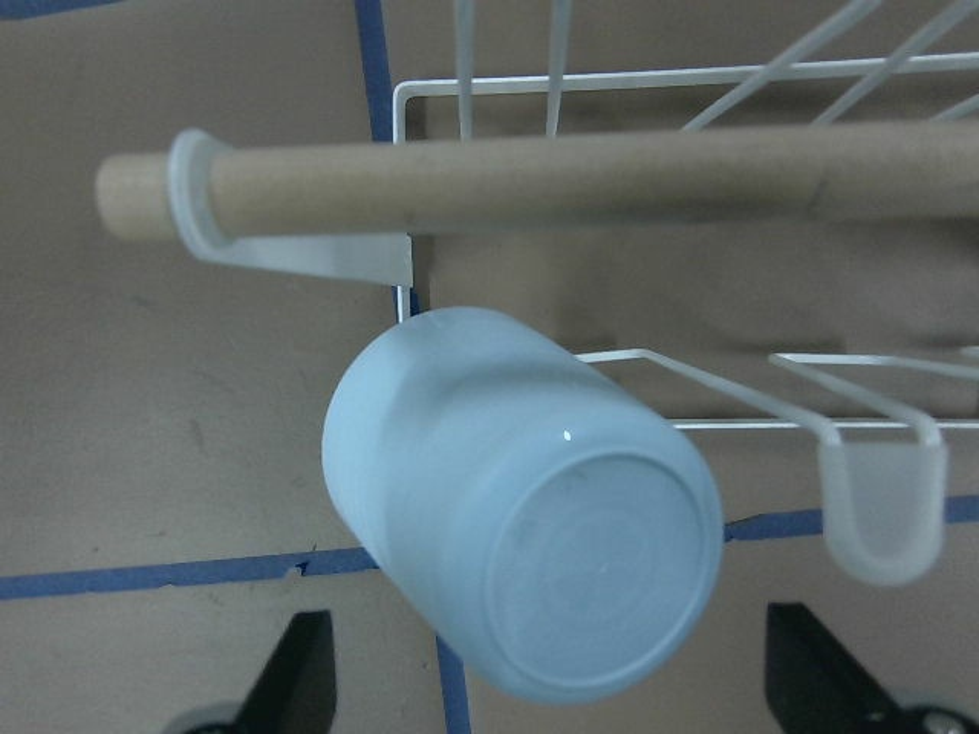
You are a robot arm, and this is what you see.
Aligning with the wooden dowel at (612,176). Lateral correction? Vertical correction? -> 0.6 cm to the right / 9.2 cm up
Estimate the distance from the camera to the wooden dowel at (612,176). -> 10.5 cm
